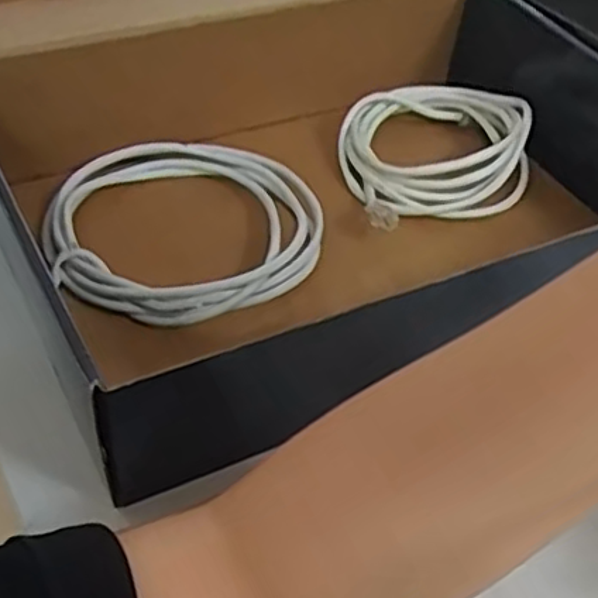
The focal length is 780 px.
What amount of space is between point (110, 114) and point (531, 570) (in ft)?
1.116

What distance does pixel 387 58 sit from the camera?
0.550 m

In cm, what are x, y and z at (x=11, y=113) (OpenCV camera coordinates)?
(-15.5, -9.9, 43.3)

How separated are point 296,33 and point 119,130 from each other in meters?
0.124

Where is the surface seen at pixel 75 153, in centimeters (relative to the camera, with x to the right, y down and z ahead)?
(-13.3, -8.6, 47.7)

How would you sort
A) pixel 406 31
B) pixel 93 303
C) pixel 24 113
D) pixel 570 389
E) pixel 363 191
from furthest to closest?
1. pixel 406 31
2. pixel 363 191
3. pixel 24 113
4. pixel 93 303
5. pixel 570 389

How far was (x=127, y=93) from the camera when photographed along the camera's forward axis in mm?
466

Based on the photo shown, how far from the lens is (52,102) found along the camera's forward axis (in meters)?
0.442

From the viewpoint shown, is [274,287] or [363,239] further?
[363,239]

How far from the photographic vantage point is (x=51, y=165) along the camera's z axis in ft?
1.552

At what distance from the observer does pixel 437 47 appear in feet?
1.850

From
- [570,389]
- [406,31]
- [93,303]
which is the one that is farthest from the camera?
[406,31]

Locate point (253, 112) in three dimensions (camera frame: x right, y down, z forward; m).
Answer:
(-0.030, -0.120, 0.524)

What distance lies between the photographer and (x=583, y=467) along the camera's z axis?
19.3 centimetres

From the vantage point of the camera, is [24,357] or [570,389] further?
[24,357]

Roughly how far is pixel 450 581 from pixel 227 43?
356 millimetres

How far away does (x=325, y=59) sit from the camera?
0.526 metres

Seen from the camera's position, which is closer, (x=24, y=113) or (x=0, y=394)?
(x=24, y=113)

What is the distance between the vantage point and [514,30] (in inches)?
21.28

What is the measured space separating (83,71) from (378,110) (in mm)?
188

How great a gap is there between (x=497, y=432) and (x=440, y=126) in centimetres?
37.7

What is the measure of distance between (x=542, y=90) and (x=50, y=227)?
1.153 ft

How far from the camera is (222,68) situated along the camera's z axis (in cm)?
48.8
